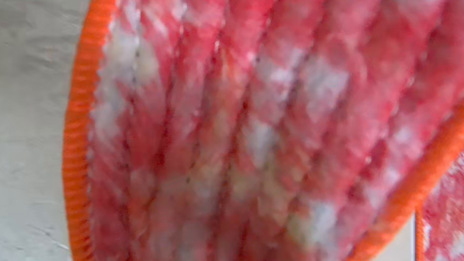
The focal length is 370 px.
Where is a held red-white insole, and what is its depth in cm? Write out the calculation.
Pixel: (294, 68)
Endpoints: (89, 8), (456, 158)
Apparent size = sqrt((456 - 89)^2 + (158 - 8)^2) = 396 px
Physical size ≈ 7.4 cm
Distance from the camera = focal length * physical size / apparent size = 370 * 7.4 / 396 = 6.9 cm
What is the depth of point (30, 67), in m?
0.216
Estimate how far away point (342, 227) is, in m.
0.079
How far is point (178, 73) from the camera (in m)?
0.071
